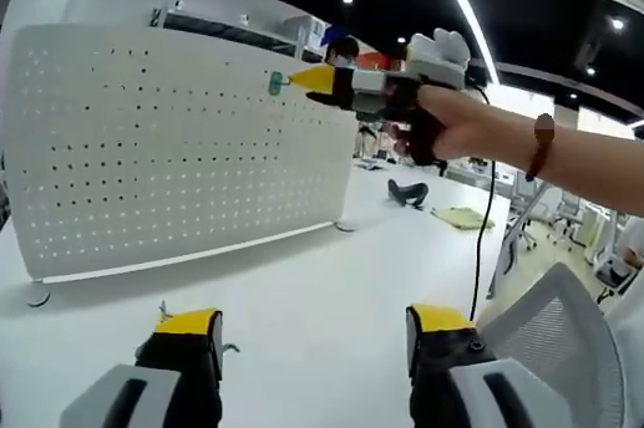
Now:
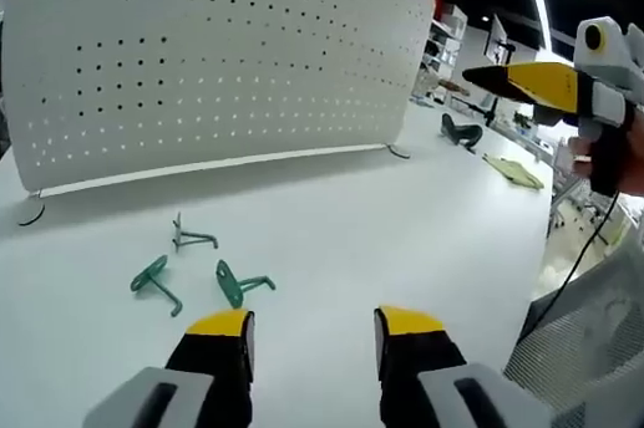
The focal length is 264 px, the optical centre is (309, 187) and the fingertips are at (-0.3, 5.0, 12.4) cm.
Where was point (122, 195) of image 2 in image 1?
[113, 286]
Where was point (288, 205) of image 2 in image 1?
[249, 288]
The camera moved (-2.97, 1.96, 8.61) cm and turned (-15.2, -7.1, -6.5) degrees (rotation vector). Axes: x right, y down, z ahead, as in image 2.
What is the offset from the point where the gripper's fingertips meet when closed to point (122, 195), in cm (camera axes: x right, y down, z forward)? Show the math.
In image 1: (113, 286)
Lens distortion: too large to triangulate
Estimated depth ~ 26.3 cm
Right of the camera ~ -22.7 cm
Down from the camera ~ 1.0 cm
From the fingertips = (right, down, depth) - fingertips = (-22.7, 1.0, 26.3) - (-0.3, 5.0, 12.4) = (-22.4, -4.0, 13.9) cm
Between the fingers? no
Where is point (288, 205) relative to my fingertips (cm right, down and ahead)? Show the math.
In image 1: (249, 288)
Lens distortion: too large to triangulate
Estimated depth ~ 32.3 cm
Right of the camera = (x - centre x) * depth / focal length = (288 - 309) * 32.3 / 264 = -2.6 cm
Down from the camera = (y - centre y) * depth / focal length = (205 - 187) * 32.3 / 264 = 2.2 cm
From the fingertips = (right, down, depth) - fingertips = (-2.6, 2.2, 32.3) - (-0.3, 5.0, 12.4) = (-2.3, -2.8, 19.9) cm
Between the fingers? no
